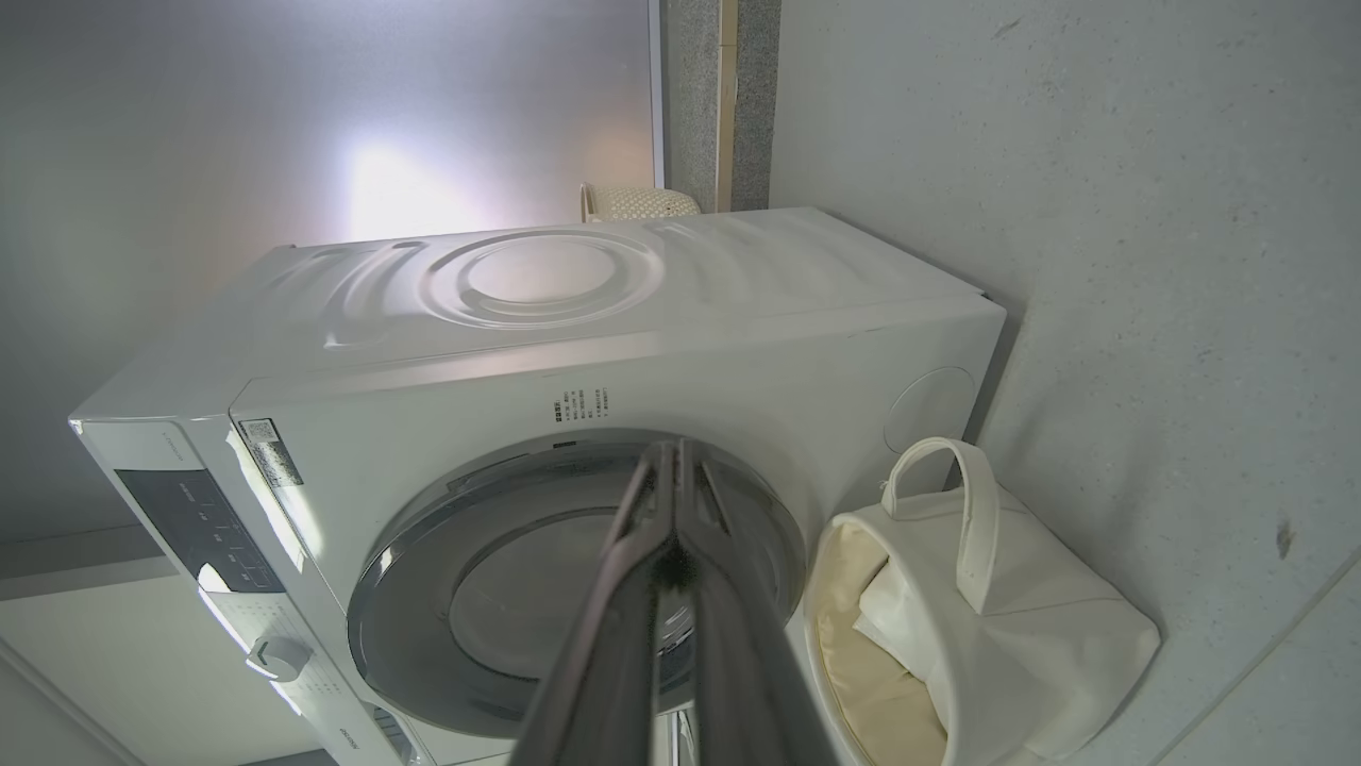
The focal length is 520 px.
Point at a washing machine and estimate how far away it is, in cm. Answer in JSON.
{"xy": [366, 443], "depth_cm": 42.9}
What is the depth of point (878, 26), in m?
0.70
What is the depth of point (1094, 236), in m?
0.45
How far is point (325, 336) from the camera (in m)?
0.48
